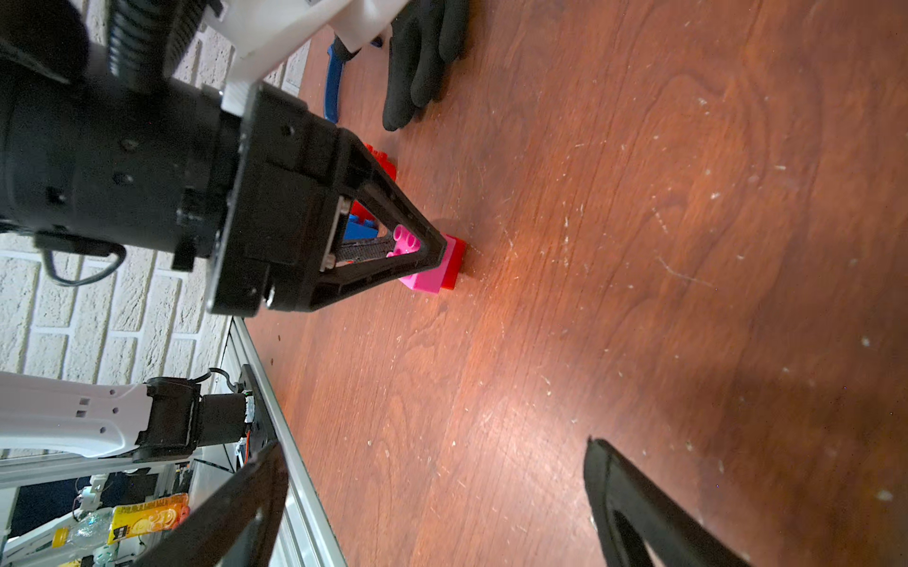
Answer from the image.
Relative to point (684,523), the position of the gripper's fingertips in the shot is higher.
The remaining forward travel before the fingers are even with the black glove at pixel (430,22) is 235 mm.
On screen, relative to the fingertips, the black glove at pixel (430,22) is higher.
